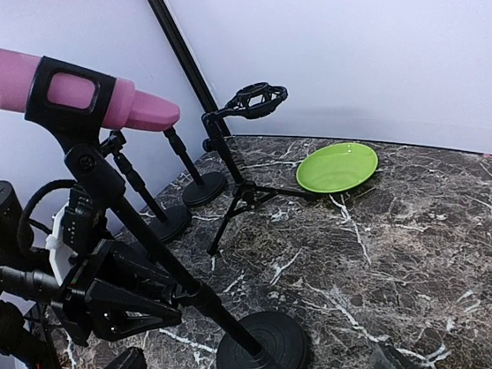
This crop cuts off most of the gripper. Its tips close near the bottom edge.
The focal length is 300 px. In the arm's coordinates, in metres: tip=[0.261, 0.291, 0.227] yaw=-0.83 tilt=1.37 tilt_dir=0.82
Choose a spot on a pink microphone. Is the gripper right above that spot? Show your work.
Pink microphone: pixel (134, 109)
Spot straight below the gripper: below the picture
Gap right in the picture ≈ -0.054 m
Gap up in the picture ≈ 0.126 m
Picture right, in the arm's axes = (cos(yaw), sin(yaw)) = (cos(-0.83), sin(-0.83)) = (0.675, -0.738)
Picture up, in the arm's axes = (-sin(yaw), cos(yaw)) = (0.738, 0.675)
Move = gap right · picture right + gap up · picture up = -0.054 · (0.675, -0.738) + 0.126 · (0.738, 0.675) = (0.057, 0.125) m
New position = tip + move = (0.261, 0.291) + (0.057, 0.125) = (0.318, 0.416) m
Distance to move = √(0.057² + 0.125²) = 0.137 m
Lined up (within 0.02 m)? 0.137 ≥ 0.02, so no
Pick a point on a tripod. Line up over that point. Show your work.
Tripod: pixel (269, 96)
Spot straight below the gripper: below the picture
Gap right in the picture ≈ 0.003 m
Gap up in the picture ≈ 0.420 m
Picture right, in the arm's axes = (cos(yaw), sin(yaw)) = (cos(-0.83), sin(-0.83)) = (0.675, -0.738)
Picture up, in the arm's axes = (-sin(yaw), cos(yaw)) = (0.738, 0.675)
Move = gap right · picture right + gap up · picture up = 0.003 · (0.675, -0.738) + 0.420 · (0.738, 0.675) = (0.312, 0.281) m
New position = tip + move = (0.261, 0.291) + (0.312, 0.281) = (0.573, 0.572) m
Distance to move = √(0.312² + 0.281²) = 0.420 m
Already lined up (within 0.02 m)? 0.420 ≥ 0.02, so no
